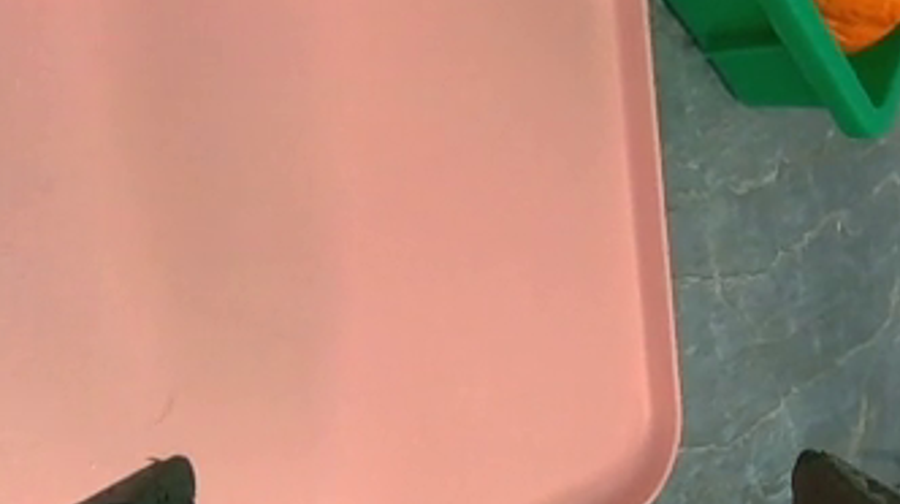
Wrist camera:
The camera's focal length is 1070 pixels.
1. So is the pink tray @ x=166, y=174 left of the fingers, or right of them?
left
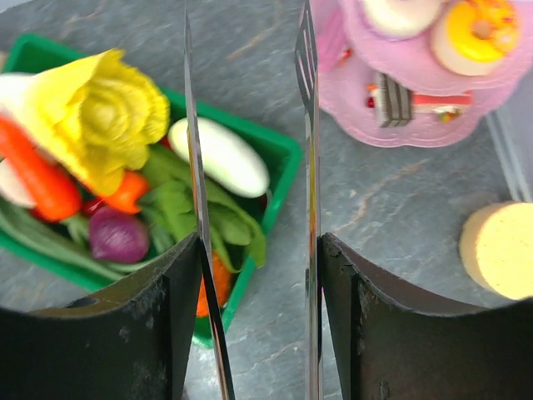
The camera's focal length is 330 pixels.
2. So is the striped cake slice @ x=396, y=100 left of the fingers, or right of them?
right
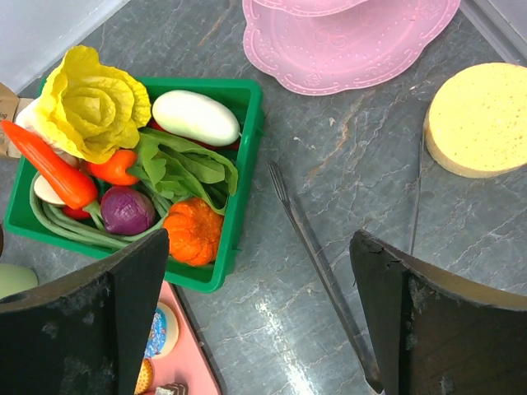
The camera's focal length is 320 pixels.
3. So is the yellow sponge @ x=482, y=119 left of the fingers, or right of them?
right
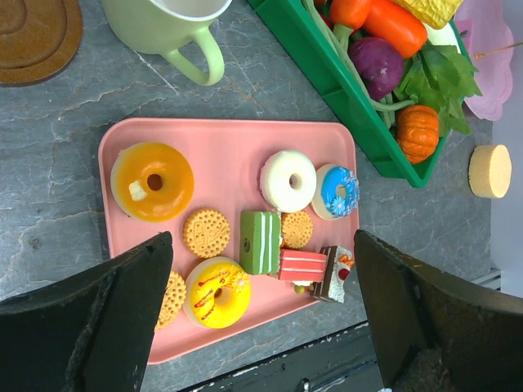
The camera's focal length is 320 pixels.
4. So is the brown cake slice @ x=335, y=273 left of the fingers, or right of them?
right
